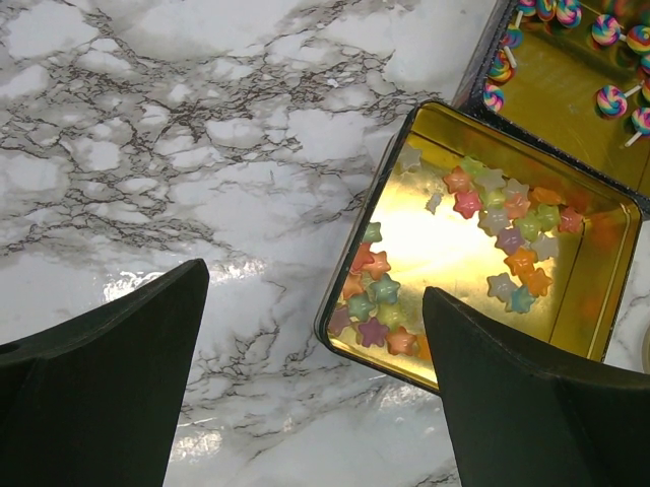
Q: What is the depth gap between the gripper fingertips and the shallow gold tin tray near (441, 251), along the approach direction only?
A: approx. 104 mm
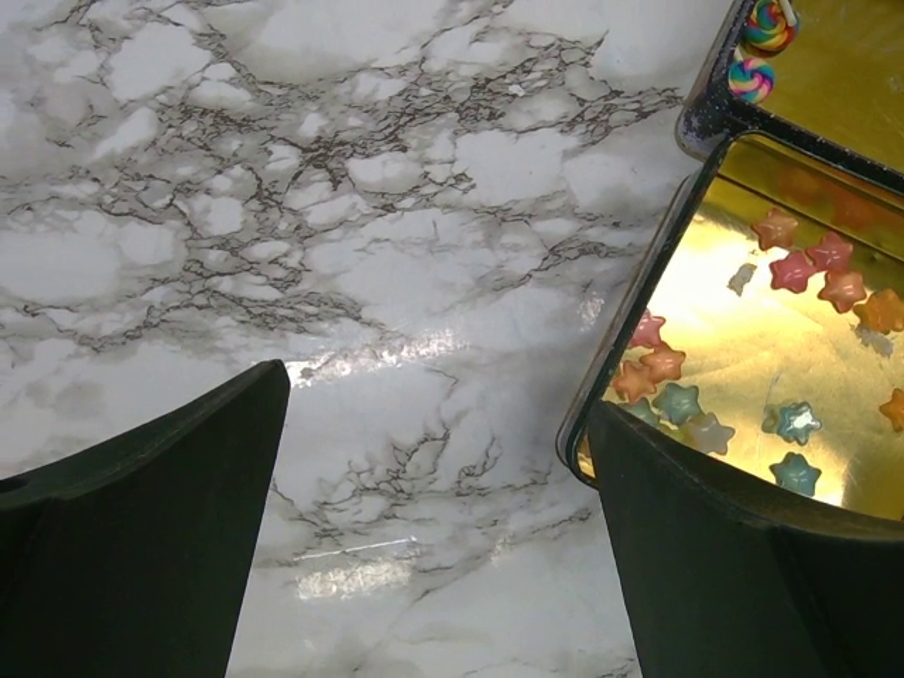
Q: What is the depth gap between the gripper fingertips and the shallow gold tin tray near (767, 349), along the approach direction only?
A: approx. 95 mm
